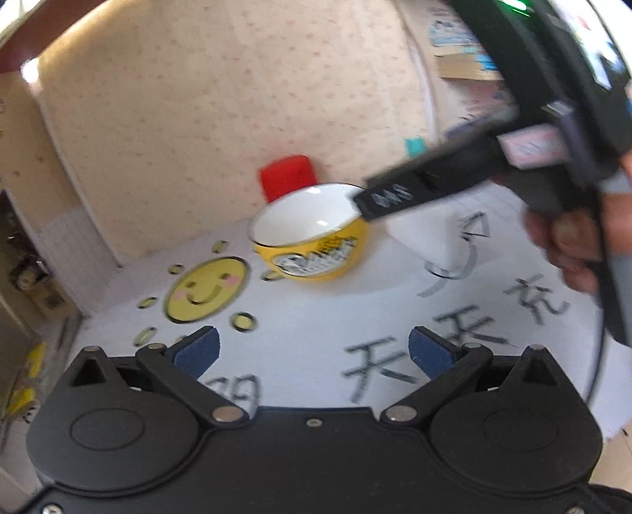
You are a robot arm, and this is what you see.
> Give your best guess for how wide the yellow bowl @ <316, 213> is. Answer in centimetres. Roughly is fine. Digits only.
10
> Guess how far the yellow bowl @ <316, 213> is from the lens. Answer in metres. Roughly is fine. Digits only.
0.31
